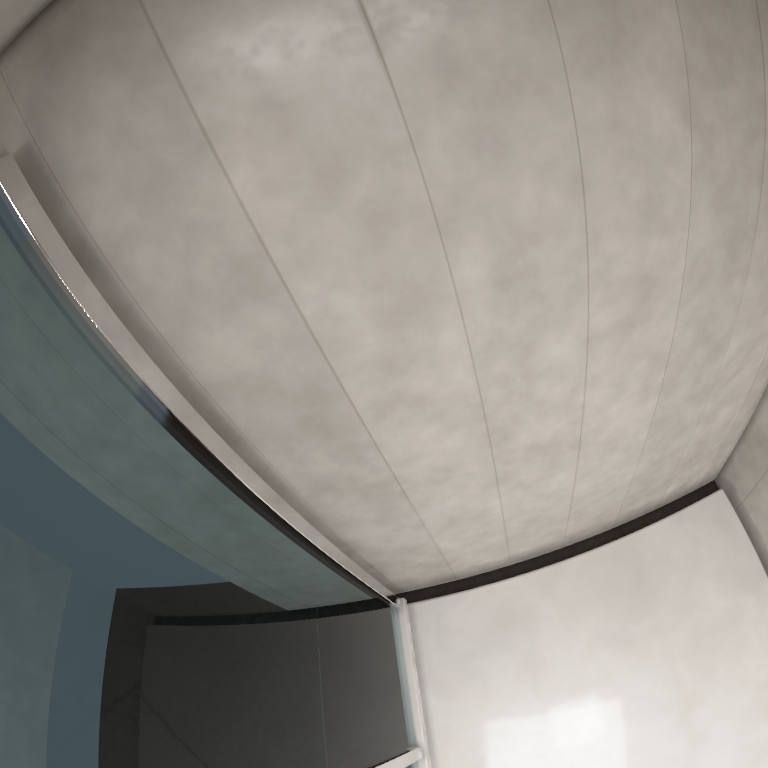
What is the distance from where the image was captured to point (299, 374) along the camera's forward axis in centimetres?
85.5

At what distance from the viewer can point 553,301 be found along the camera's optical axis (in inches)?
31.11

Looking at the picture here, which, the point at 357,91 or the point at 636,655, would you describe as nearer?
the point at 357,91

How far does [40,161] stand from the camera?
17.23 inches

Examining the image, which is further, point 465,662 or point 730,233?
point 465,662

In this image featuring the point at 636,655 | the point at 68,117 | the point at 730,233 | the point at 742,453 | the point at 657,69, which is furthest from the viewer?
the point at 742,453

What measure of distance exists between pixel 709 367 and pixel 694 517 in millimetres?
1076

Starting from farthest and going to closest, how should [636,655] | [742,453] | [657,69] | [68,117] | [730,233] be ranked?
[742,453], [636,655], [730,233], [657,69], [68,117]

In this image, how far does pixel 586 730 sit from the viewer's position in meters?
1.080

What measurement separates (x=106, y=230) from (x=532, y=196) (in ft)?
2.591

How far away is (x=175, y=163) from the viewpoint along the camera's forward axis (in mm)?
516

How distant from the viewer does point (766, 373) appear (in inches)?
43.10

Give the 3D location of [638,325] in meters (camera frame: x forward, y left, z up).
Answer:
(0.859, -0.654, 0.150)

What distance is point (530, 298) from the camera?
78.0 cm

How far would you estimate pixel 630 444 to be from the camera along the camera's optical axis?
1.237m

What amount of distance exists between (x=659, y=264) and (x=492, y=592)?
1.653 m

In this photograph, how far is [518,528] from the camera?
1.562 meters

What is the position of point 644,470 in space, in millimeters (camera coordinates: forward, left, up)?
(1405, -1117, -371)

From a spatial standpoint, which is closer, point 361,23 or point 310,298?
point 361,23

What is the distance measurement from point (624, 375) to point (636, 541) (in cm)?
120.3

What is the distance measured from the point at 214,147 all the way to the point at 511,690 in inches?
84.24

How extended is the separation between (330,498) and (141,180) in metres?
1.022

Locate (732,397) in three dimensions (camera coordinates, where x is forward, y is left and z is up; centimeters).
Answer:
(115.8, -141.8, -5.5)
